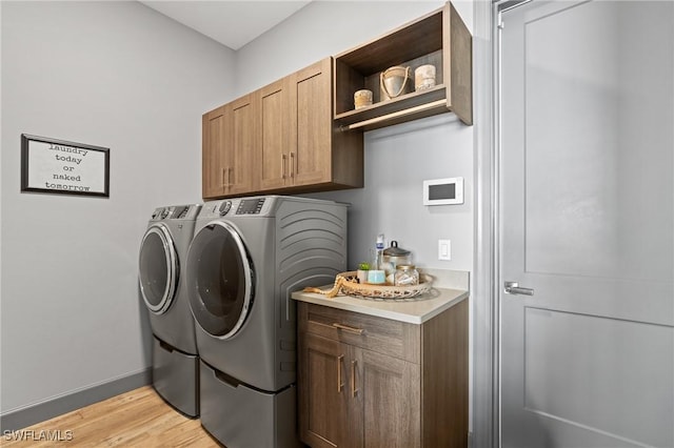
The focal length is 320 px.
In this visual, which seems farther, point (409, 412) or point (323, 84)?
point (323, 84)

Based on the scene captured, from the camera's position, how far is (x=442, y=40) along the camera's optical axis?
1.64m

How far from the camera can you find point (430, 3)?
183cm

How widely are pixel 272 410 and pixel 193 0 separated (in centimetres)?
281

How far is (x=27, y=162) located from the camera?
6.37ft

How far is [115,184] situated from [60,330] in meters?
1.01

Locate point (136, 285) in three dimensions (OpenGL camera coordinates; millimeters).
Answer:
(-1505, -462, -2432)

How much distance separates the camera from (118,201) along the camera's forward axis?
232 centimetres

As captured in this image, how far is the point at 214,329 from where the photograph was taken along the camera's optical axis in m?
1.76

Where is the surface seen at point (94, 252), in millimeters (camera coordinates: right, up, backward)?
(-1659, -198, -2215)

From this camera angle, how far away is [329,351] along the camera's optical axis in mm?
1529

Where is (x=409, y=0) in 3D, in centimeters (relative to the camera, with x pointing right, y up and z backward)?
(43, 132, -191)

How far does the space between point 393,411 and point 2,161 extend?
249 cm

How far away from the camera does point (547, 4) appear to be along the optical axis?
157 cm

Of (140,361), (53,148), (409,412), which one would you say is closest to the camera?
(409,412)

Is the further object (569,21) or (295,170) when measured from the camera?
(295,170)

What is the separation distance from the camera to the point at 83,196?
85.0 inches

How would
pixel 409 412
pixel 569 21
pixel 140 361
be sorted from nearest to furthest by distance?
pixel 409 412, pixel 569 21, pixel 140 361

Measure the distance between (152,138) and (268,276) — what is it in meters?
1.71

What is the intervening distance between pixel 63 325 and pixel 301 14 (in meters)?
2.75

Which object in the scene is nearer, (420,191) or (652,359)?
(652,359)

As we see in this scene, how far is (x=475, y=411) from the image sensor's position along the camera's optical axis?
1.66 meters

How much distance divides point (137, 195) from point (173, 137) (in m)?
0.56
